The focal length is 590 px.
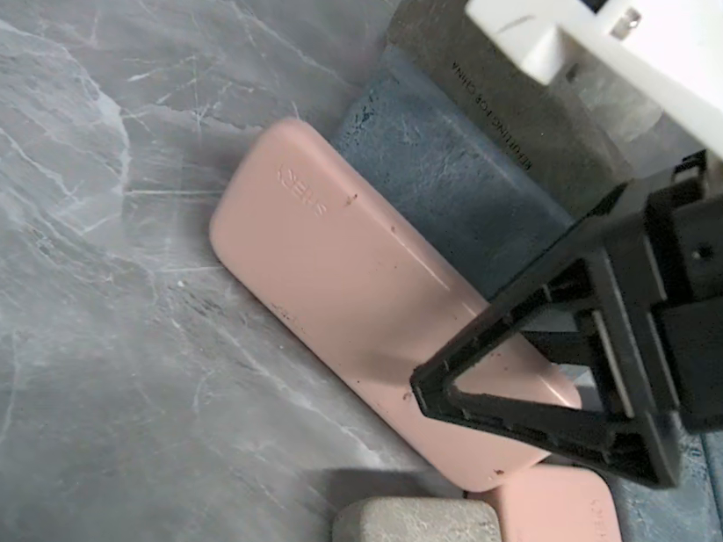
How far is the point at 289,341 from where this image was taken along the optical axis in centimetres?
27.3

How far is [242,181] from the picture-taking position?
0.238 m

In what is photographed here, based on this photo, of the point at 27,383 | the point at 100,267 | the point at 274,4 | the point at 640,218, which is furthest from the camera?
the point at 274,4

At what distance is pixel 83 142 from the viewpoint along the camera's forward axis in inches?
10.89

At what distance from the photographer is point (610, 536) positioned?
0.865 feet

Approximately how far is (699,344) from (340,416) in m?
0.161

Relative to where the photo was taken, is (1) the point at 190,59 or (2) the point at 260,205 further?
(1) the point at 190,59

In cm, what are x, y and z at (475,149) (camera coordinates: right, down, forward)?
(4.8, -4.6, 26.3)

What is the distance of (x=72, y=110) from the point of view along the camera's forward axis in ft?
0.924

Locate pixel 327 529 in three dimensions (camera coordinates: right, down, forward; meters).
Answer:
(-0.015, 0.104, 0.240)

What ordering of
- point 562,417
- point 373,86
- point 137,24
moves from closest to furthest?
1. point 562,417
2. point 373,86
3. point 137,24

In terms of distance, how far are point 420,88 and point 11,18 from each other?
196 millimetres

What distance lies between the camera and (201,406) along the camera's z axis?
0.243m

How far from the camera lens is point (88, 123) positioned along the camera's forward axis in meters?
0.282

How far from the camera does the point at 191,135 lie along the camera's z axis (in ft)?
0.996

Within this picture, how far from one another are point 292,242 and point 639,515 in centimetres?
20.3

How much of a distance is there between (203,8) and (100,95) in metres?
0.087

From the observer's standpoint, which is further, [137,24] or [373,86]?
[137,24]

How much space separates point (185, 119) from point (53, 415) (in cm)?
15.4

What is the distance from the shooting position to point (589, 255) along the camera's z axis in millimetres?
148

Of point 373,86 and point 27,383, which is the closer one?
point 27,383

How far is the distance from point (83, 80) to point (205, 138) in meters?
0.060

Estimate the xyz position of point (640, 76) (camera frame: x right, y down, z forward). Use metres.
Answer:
(0.068, -0.043, 0.154)
